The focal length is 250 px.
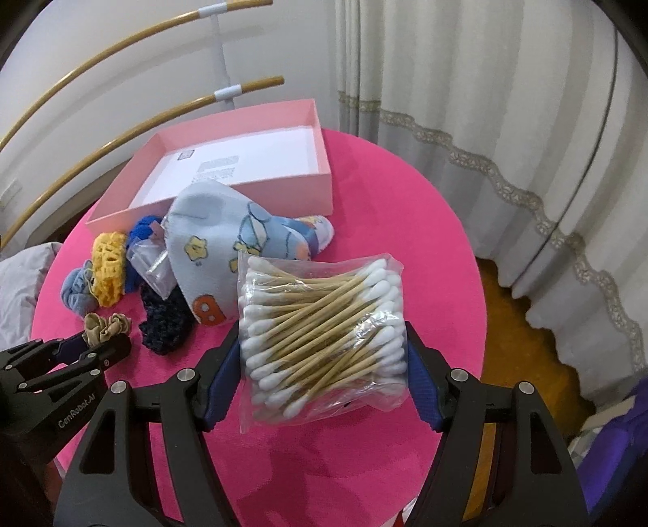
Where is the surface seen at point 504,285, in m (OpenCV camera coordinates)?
(0.776, 0.094, 0.856)

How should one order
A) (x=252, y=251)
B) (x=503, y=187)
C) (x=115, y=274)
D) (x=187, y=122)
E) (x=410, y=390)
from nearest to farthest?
(x=410, y=390), (x=252, y=251), (x=115, y=274), (x=187, y=122), (x=503, y=187)

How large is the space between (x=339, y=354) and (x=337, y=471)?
3.15 inches

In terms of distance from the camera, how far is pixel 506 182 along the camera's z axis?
66.6 centimetres

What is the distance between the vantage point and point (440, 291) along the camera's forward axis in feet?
0.559

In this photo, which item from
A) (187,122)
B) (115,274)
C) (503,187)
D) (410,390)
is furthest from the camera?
(503,187)

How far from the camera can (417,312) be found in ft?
0.530

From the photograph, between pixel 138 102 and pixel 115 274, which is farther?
pixel 138 102

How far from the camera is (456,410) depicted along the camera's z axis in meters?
0.057

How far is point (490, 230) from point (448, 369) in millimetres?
991

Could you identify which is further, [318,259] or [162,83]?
[162,83]

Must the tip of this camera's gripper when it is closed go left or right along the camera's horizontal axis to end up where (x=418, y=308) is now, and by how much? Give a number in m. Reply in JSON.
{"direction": "right", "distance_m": 0.067}

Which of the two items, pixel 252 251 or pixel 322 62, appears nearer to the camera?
pixel 252 251

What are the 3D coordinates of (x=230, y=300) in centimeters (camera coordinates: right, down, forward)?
(-4.9, 2.0, 12.7)

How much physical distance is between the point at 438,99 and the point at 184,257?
1.087 m

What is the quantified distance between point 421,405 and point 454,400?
1.4 cm

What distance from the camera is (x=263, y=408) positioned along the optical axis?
0.282ft

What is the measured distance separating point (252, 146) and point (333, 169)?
0.142m

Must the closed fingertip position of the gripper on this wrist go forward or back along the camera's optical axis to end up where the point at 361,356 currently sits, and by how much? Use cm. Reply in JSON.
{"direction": "back", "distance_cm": 3.8}

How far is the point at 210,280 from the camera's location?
0.398 ft

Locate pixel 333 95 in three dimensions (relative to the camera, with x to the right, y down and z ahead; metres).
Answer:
(0.079, -1.134, 1.416)

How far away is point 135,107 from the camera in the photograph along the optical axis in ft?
2.795

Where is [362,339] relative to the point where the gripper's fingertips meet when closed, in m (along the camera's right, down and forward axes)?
(0.015, -0.007, -0.036)

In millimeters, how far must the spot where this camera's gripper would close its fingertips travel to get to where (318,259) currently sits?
73

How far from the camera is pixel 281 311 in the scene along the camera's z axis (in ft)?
0.326

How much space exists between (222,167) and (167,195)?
0.269 ft

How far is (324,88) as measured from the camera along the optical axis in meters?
1.349
